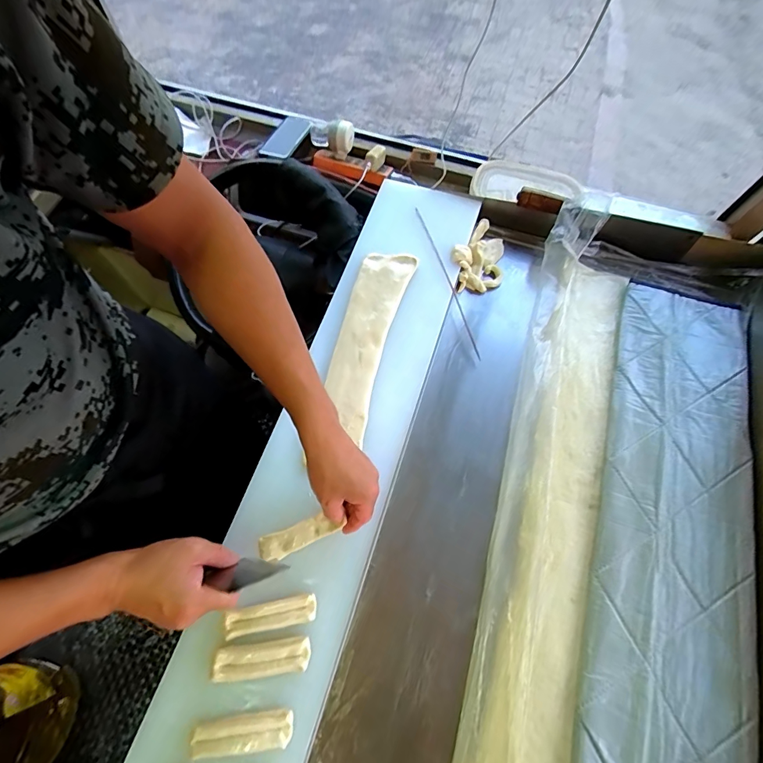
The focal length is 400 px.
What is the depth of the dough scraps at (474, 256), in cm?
70.1
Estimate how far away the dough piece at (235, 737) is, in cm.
42.6
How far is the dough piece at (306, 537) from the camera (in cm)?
48.8
